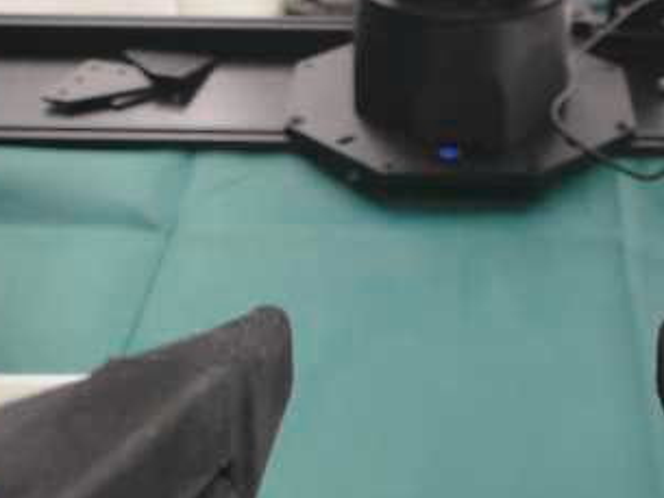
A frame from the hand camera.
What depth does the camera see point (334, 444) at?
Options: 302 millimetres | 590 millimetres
590 millimetres
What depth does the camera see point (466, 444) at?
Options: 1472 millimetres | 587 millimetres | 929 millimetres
587 millimetres
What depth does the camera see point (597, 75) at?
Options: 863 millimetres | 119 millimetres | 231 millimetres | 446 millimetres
863 millimetres
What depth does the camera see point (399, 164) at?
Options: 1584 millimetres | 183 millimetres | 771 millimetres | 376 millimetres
771 millimetres
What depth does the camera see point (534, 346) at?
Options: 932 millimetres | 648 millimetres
648 millimetres
